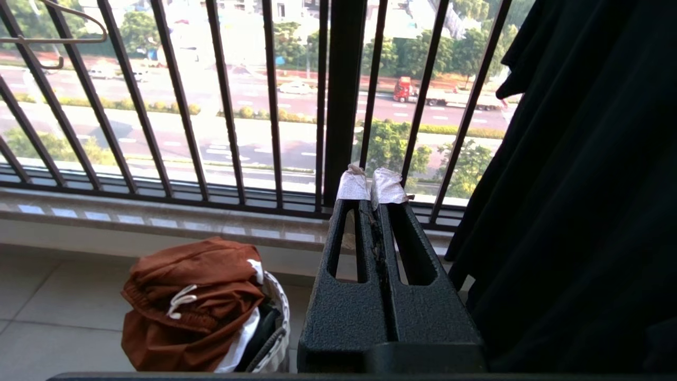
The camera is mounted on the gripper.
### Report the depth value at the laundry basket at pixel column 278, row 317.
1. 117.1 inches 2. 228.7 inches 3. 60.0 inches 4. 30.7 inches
4. 30.7 inches

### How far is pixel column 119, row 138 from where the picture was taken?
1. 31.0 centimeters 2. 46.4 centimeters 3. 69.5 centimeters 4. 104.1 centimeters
4. 104.1 centimeters

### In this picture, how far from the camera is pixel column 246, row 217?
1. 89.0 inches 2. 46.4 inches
2. 46.4 inches

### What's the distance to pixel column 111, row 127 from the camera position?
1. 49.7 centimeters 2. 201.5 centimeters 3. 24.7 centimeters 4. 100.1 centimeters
4. 100.1 centimeters

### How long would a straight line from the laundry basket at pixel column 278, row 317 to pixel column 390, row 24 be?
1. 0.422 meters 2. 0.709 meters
2. 0.709 meters

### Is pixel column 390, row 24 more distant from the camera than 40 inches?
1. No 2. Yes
1. No

